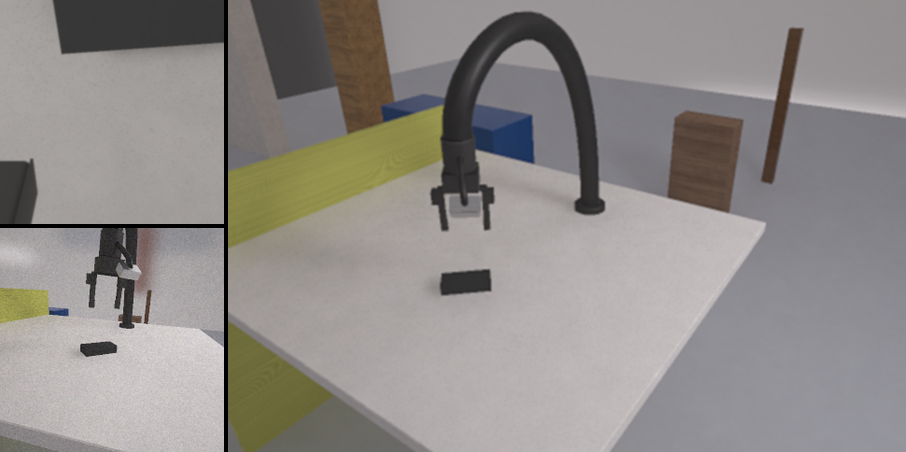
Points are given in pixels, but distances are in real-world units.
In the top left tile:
Q1. dist the spot at (34,36) to the spot at (32,101)?
A1. 4.6 centimetres

Q2. I want the one farther from the camera, the spot at (63,1) or the spot at (222,163).
A2. the spot at (222,163)

Q3. I want the one farther from the camera, the spot at (34,36) or the spot at (100,6).
A3. the spot at (34,36)

Q4. Work out how far the spot at (32,101) is from the camera's viewpoint.
A4. 28.9 centimetres

